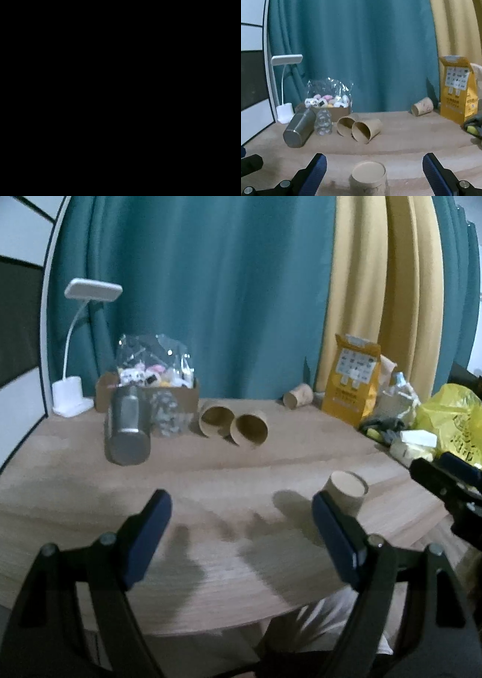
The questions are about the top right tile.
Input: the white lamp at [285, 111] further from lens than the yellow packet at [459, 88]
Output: yes
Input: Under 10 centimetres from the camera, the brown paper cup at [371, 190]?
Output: no
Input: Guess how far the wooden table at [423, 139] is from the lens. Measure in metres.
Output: approximately 0.408 metres
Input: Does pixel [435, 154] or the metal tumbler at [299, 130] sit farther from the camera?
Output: the metal tumbler at [299, 130]
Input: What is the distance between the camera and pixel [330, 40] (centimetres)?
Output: approximately 63.3 centimetres
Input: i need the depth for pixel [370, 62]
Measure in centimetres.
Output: approximately 66.9 centimetres
